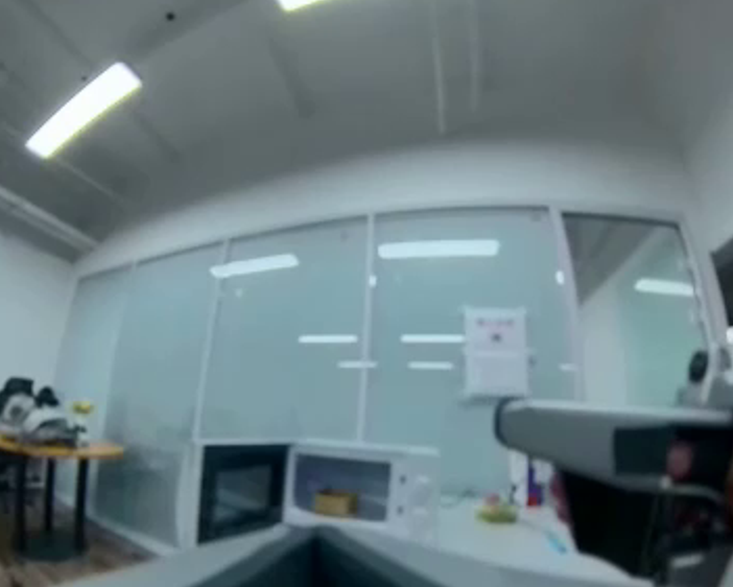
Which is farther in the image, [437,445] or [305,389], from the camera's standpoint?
[305,389]

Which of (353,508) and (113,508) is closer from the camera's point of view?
(353,508)

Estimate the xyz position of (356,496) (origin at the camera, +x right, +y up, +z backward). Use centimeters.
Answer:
(-1.4, -60.3, -82.2)

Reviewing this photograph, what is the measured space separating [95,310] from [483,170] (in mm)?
3375

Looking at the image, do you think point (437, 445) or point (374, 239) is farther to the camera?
point (374, 239)

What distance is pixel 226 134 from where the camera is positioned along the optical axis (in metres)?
2.723

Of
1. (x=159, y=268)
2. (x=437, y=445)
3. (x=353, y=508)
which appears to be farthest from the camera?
(x=159, y=268)

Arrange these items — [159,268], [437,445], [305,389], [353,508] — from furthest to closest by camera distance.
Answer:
[159,268], [305,389], [437,445], [353,508]

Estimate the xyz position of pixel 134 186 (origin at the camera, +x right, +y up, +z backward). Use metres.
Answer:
(-2.395, 1.288, -2.900)

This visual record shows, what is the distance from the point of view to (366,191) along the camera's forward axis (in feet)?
6.983

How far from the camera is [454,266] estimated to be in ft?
5.858

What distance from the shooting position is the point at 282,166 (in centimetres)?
241.1

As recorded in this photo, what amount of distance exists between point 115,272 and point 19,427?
1.852m

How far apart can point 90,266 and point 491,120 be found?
3787mm

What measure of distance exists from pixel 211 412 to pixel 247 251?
3.680ft

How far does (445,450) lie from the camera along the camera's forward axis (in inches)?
54.55

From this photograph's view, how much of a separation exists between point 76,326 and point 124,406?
4.194ft

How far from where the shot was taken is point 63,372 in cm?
216.1

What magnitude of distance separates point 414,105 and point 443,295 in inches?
62.95

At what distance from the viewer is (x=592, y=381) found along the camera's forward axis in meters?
1.440

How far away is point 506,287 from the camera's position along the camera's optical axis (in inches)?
66.26

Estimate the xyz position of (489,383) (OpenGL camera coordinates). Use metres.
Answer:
(0.612, -0.414, -1.487)

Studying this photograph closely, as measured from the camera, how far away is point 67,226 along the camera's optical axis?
2324mm
